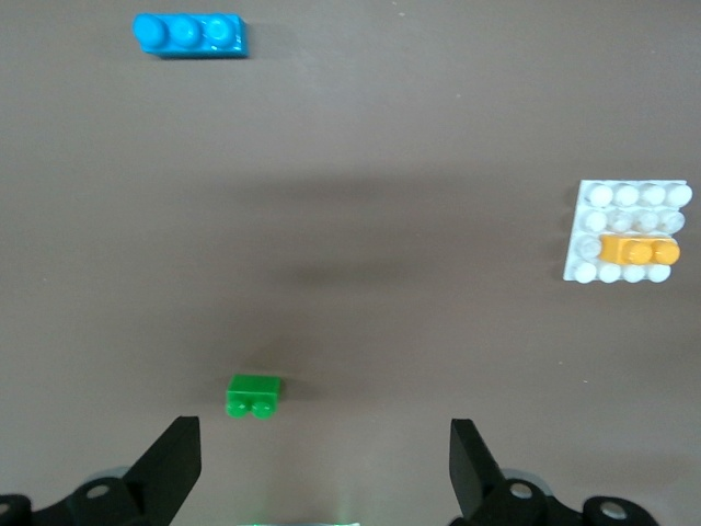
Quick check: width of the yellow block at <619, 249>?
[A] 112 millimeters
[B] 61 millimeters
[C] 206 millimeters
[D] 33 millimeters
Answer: D
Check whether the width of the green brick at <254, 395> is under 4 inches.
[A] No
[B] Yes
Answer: B
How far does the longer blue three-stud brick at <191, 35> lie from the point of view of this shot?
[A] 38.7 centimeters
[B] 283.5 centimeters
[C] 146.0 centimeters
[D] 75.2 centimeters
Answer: A
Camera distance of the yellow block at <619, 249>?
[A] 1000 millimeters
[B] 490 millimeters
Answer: B
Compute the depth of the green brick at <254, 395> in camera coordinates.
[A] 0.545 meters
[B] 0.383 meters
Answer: A
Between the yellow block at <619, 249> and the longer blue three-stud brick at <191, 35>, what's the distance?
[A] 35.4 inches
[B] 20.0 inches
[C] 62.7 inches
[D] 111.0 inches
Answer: B
